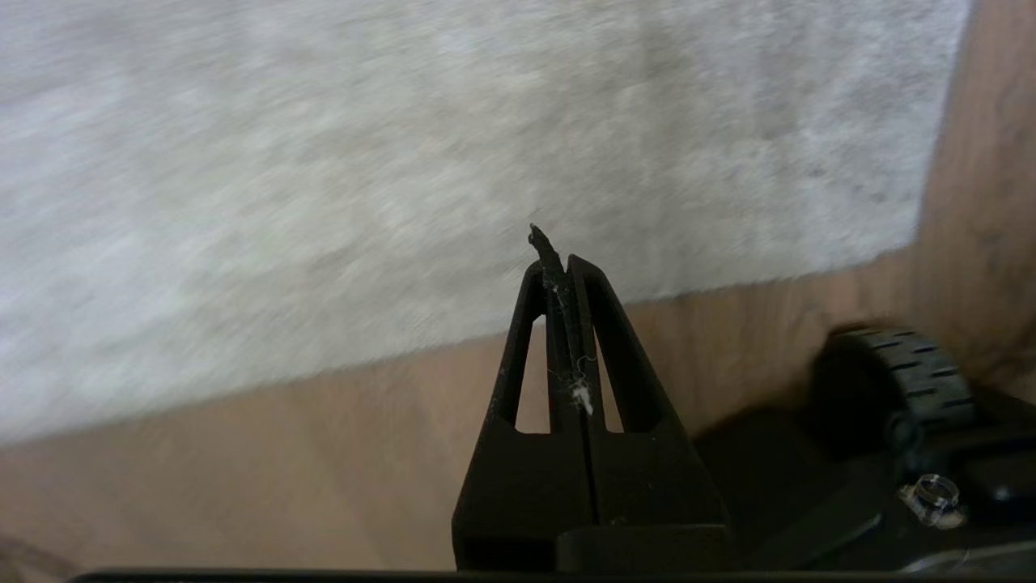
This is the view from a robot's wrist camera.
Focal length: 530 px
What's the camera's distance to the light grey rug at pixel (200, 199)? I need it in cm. 40.6
